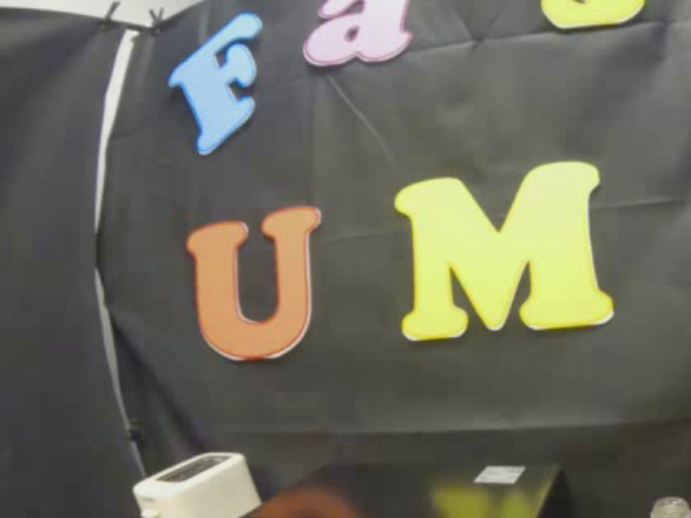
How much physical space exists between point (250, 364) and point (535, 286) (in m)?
0.57

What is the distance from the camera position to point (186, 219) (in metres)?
1.15

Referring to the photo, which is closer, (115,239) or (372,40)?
(372,40)

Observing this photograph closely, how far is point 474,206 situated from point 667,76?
0.43 metres

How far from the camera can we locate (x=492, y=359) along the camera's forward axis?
0.82 metres

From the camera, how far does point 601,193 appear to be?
79.2 centimetres

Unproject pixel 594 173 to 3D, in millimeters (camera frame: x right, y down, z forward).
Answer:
(398, -171, 803)

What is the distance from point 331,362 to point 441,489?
0.44 m

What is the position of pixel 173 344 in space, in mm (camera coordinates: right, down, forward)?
(-391, 187, 1120)

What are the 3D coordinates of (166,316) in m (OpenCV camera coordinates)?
(-0.408, 0.122, 1.135)

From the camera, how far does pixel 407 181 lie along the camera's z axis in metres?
0.95

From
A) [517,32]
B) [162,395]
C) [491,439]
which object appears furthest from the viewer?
[162,395]

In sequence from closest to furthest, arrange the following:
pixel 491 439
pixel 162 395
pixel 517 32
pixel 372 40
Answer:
pixel 491 439 → pixel 517 32 → pixel 372 40 → pixel 162 395

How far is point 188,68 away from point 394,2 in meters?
0.53

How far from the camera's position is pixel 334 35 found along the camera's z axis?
1.05m

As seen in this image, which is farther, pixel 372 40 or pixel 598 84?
pixel 372 40

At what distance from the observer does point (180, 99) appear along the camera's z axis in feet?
3.98

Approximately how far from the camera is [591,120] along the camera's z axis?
824 millimetres

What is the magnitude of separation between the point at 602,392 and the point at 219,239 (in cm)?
80.6

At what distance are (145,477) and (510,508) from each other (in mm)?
1035

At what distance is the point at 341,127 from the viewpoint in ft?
3.31

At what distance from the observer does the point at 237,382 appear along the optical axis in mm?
1038

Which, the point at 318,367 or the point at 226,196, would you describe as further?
the point at 226,196
